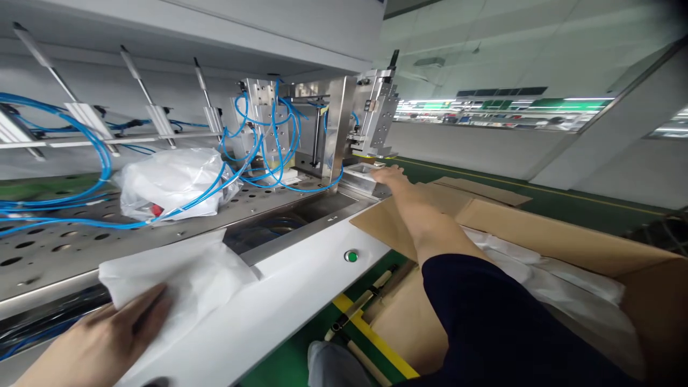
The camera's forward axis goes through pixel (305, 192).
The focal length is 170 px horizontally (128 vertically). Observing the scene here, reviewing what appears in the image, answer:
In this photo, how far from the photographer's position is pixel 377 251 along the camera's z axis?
0.433 meters

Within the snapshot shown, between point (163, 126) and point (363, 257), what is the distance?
76.0 centimetres

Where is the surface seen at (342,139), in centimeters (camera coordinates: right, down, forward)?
(9.7, -18.3, 44.0)

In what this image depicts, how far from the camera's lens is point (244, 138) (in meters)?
0.516

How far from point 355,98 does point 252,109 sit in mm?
290

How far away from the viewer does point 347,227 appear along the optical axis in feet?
1.384

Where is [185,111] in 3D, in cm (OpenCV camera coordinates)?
(-47.5, -42.6, 66.6)

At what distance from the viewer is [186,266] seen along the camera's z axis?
0.298 meters

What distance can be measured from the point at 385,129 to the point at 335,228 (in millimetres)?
424

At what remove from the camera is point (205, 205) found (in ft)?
1.349

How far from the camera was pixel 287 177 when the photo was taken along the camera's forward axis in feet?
1.857

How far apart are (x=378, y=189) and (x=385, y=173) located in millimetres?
119

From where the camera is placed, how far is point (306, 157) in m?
0.884

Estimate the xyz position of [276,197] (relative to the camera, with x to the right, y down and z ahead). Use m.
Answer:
(-0.084, 0.019, 0.484)

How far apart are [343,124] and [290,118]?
15.5 centimetres

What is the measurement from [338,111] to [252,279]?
0.480 m

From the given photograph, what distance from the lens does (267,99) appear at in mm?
461

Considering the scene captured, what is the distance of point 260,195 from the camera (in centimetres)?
49.5
